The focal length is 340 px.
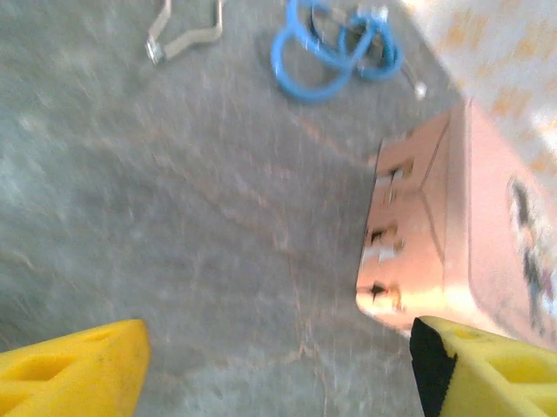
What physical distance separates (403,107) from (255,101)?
0.702ft

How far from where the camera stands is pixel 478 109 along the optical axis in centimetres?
27.6

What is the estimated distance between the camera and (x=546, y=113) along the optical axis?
1.715 feet

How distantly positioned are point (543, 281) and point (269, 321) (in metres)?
0.23

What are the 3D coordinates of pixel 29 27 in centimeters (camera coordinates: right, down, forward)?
(-11.9, -8.9, 16.5)

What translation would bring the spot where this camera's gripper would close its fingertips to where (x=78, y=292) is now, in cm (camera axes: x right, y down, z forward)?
(-8.8, 0.2, 5.7)

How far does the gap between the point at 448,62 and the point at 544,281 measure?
364 millimetres

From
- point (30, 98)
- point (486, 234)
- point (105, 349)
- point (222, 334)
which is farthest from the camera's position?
point (486, 234)

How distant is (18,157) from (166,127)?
7.4 cm

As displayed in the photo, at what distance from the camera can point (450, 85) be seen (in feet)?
1.62

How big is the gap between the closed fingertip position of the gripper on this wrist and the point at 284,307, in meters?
0.13

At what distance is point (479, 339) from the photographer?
76mm

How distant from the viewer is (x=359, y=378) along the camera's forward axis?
0.24 metres

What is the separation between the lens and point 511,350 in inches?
2.81

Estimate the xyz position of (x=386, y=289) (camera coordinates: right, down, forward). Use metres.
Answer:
(0.079, 0.056, 0.238)

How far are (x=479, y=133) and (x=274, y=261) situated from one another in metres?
0.19

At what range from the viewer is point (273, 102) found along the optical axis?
25.6 cm

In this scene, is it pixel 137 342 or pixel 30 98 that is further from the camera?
pixel 30 98

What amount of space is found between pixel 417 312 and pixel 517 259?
9.3 centimetres

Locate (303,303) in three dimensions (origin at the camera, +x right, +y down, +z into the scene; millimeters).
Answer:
(19, 63, 227)

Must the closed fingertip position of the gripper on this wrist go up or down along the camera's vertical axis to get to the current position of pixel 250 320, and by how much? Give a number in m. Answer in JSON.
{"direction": "down", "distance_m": 0.030}

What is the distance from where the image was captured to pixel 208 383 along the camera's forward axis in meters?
0.18

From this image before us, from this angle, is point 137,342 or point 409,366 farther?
point 409,366

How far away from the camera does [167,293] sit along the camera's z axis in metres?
0.17

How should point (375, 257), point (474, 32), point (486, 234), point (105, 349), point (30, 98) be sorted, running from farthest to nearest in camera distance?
point (474, 32), point (375, 257), point (486, 234), point (30, 98), point (105, 349)

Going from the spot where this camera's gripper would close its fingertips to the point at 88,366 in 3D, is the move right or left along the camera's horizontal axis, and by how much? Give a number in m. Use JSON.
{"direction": "left", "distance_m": 0.039}

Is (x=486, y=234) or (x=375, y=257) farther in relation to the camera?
(x=375, y=257)
